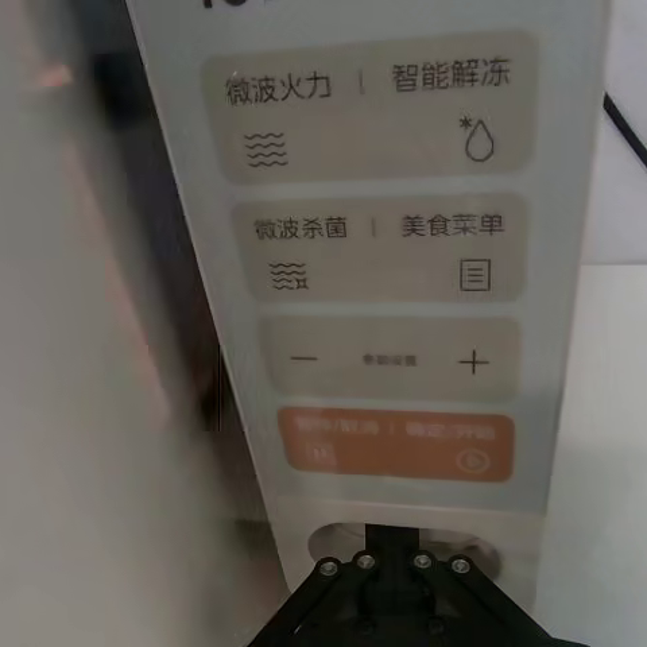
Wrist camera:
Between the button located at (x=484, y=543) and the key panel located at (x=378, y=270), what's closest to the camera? It's the key panel.
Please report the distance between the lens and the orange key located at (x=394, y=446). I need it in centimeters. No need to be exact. It's 13 centimeters away.
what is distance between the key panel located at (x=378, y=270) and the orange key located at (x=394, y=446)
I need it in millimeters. 49 millimeters or so.
